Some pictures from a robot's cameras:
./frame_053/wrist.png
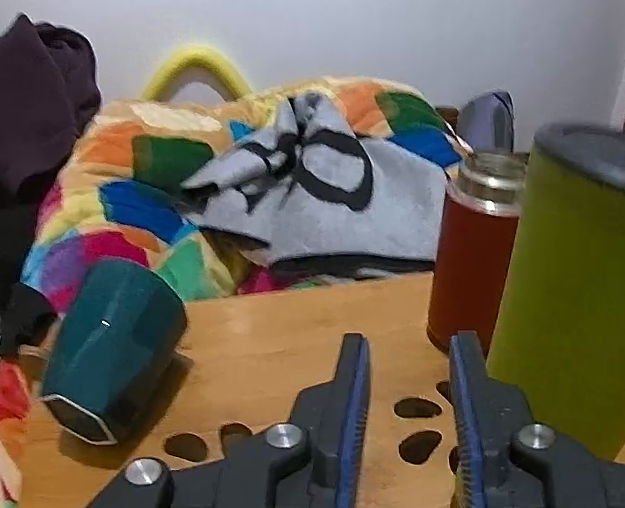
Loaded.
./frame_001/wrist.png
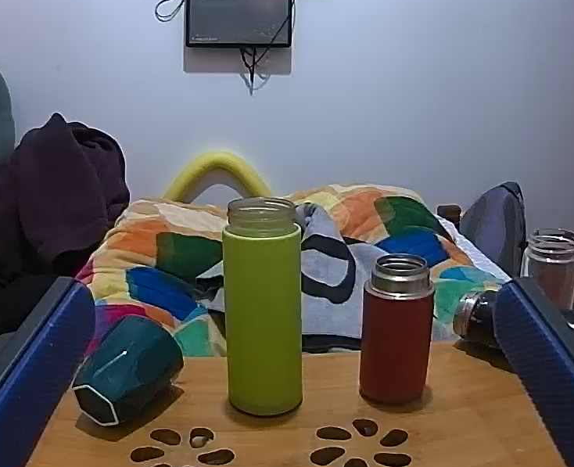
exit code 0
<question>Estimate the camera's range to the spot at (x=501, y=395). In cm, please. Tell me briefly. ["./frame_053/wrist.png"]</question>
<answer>Somewhere near 8.8 cm.</answer>
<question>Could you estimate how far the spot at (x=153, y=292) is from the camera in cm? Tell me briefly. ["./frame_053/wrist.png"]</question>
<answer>25.0 cm, roughly.</answer>
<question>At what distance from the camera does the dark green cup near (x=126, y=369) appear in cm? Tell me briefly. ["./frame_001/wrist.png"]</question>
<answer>35.9 cm from the camera.</answer>
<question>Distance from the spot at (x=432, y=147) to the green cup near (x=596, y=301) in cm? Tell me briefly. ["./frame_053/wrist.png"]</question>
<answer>approx 78.6 cm</answer>
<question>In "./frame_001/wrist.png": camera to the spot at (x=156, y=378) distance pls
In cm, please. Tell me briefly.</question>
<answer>It's about 38.2 cm away.</answer>
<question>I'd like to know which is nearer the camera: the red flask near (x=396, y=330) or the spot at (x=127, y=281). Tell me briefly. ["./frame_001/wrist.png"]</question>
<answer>The nearer one is the red flask near (x=396, y=330).</answer>
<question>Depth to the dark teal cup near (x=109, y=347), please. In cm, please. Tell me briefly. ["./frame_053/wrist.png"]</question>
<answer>I'd say 21.9 cm.</answer>
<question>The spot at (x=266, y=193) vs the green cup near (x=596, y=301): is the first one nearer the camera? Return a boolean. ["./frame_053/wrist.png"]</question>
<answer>False</answer>
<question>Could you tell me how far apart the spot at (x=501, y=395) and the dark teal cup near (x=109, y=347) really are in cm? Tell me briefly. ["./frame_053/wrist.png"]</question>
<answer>They're about 19.4 cm apart.</answer>
